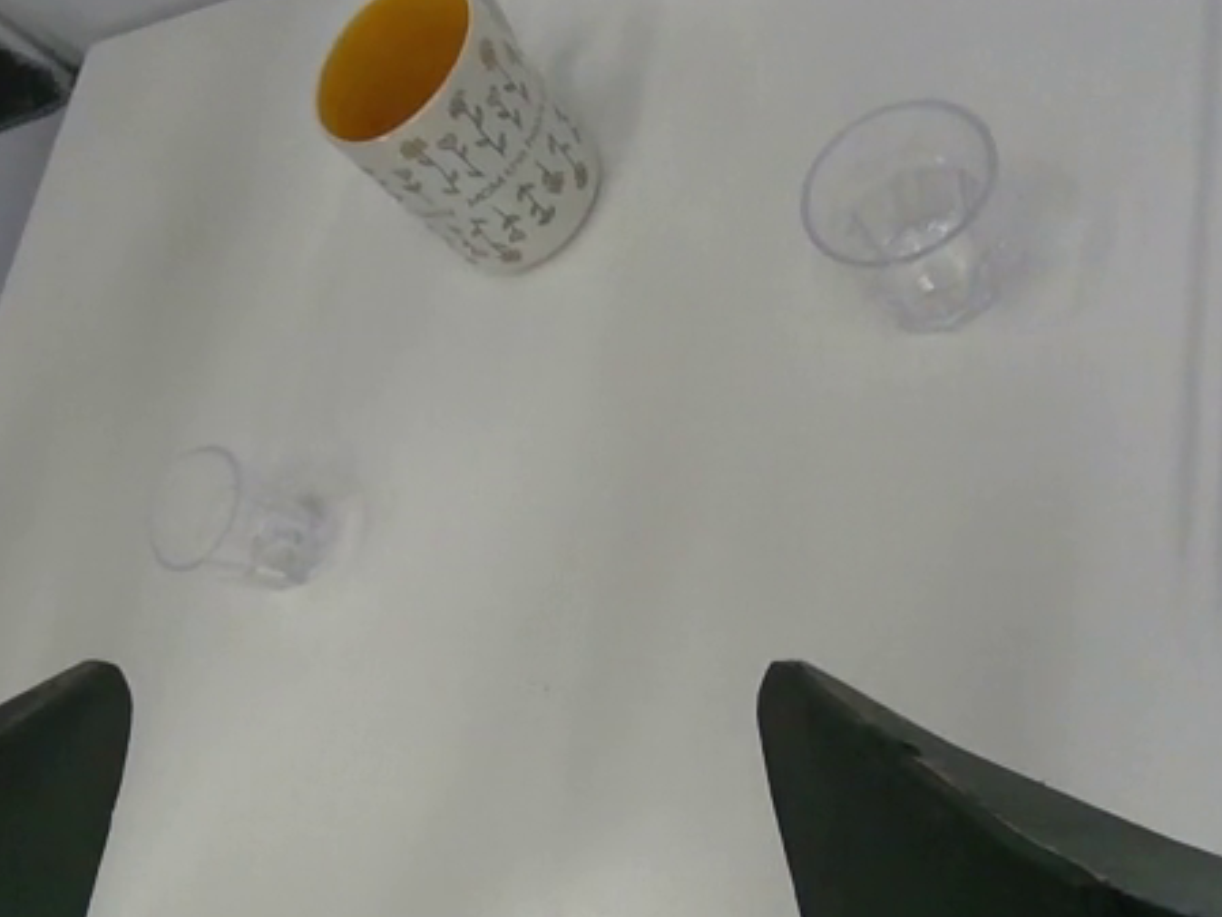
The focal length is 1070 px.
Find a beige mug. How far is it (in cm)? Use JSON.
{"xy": [434, 104], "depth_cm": 43.4}
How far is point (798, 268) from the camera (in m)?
0.449
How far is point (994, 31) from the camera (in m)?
0.430
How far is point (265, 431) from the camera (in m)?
0.610
